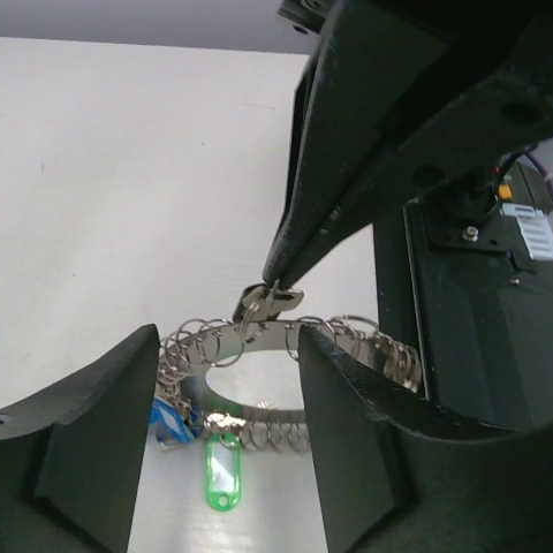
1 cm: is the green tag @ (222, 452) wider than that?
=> yes
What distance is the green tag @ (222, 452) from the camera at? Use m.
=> That's 0.301 m.
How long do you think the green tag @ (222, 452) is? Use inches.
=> I make the green tag @ (222, 452) about 1.8 in.
